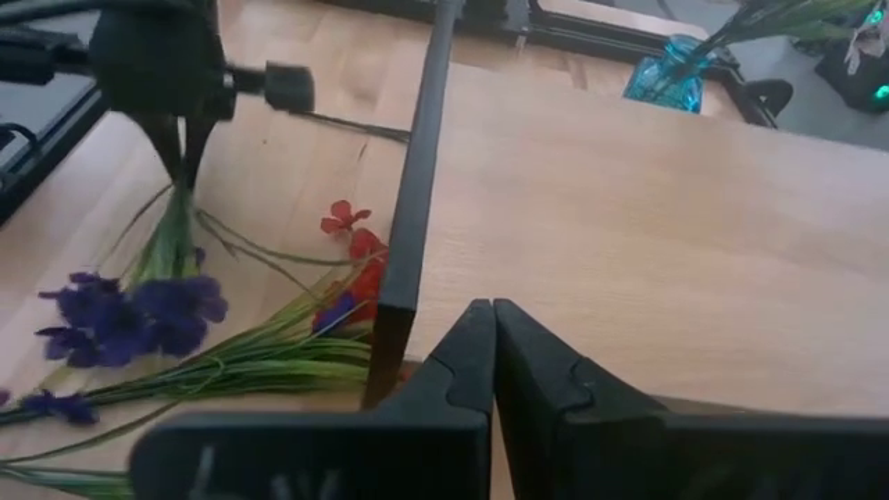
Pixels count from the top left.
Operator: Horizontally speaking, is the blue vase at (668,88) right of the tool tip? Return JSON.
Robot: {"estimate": true}
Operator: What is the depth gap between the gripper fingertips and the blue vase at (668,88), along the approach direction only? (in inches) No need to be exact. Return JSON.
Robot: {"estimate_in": 14}
